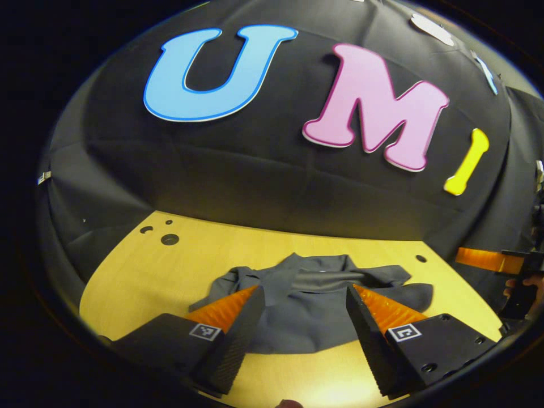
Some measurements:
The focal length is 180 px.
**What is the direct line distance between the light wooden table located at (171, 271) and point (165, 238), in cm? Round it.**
That's roughly 14 centimeters.

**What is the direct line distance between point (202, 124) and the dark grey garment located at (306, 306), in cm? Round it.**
That's roughly 49 centimeters.

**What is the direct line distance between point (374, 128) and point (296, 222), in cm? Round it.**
That's roughly 37 centimeters.

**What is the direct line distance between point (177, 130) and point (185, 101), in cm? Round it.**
That's roughly 8 centimeters.

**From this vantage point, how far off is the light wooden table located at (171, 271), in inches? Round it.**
I'd say 13 inches.

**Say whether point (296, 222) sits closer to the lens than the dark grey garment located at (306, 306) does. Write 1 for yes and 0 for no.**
0

